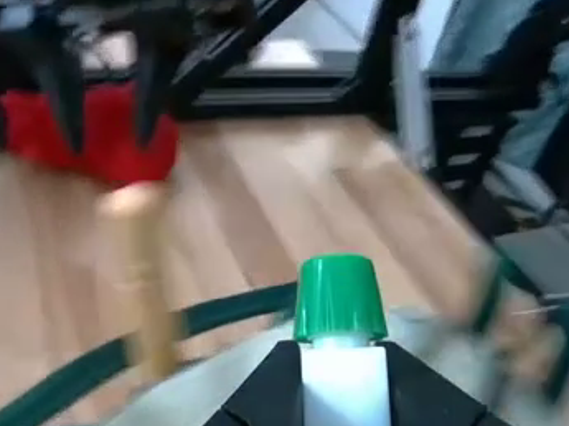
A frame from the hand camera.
**Question:** How far should the jaws open to grab the green cap @ x=337, y=299?
1) 2.7 centimeters
2) 1.6 centimeters
3) 4.7 centimeters
**Answer:** 2

**Question:** distance from camera to the green cap @ x=337, y=299?
1) 9.8 centimeters
2) 4.8 centimeters
**Answer:** 1

